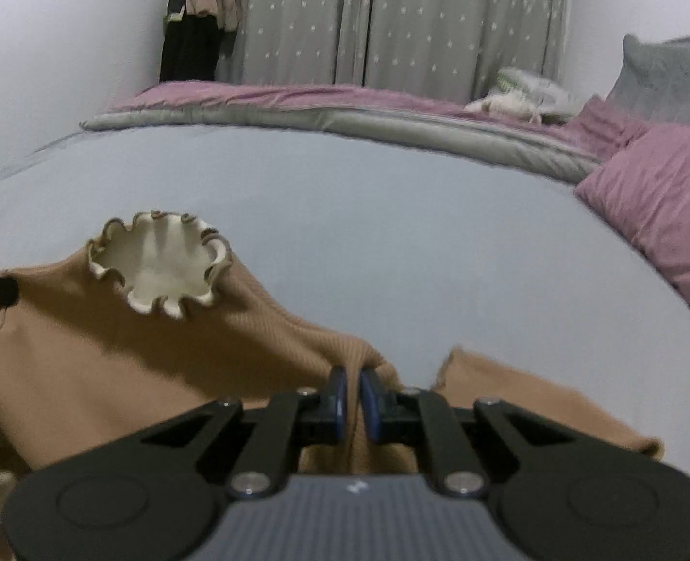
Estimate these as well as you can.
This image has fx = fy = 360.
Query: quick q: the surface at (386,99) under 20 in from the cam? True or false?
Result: False
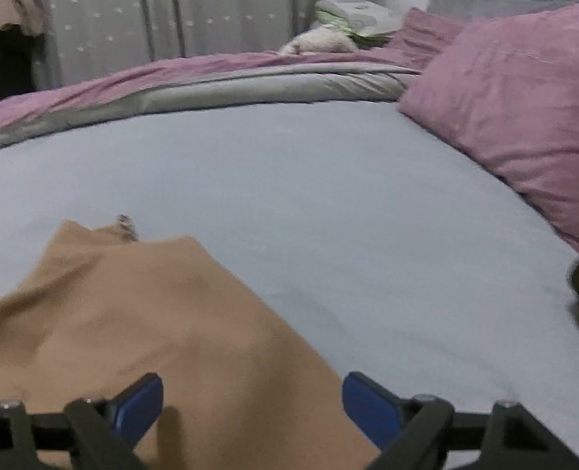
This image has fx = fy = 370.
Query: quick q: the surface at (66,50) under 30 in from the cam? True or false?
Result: False
